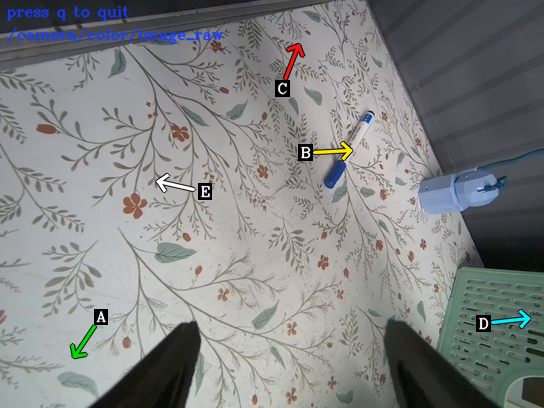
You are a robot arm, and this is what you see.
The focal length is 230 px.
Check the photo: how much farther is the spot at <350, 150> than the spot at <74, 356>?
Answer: Around 0.128 m
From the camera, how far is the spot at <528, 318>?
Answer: Around 0.288 m
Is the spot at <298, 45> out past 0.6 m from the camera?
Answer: No
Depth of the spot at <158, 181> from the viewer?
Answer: Around 0.217 m
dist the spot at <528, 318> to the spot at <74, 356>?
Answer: Around 0.510 m
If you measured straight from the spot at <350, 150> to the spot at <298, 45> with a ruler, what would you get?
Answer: Around 0.152 m
